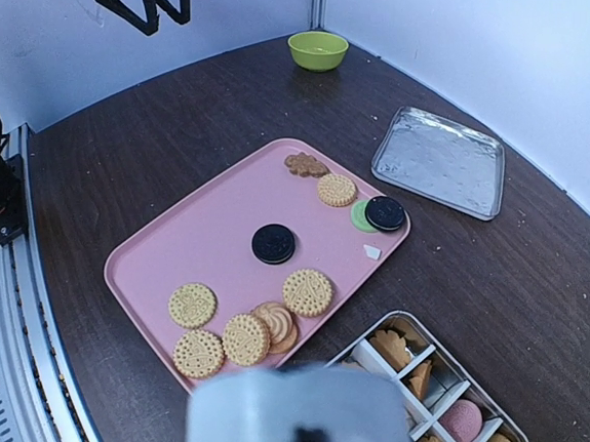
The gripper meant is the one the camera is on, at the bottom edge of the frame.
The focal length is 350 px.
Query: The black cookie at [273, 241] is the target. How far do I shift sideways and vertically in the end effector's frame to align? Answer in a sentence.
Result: The in-plane displacement from the gripper axis to the black cookie at [273, 241] amounts to 4.3 centimetres to the left and 6.3 centimetres down.
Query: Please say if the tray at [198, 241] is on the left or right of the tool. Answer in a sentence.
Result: Relative to the gripper, the tray at [198, 241] is on the left.
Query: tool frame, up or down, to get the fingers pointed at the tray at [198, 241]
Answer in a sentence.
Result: For pointing at the tray at [198, 241], the required vertical shift in the gripper frame is down.
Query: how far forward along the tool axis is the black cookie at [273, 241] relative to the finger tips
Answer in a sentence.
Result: The remaining forward travel before the fingers are even with the black cookie at [273, 241] is 27.3 centimetres.
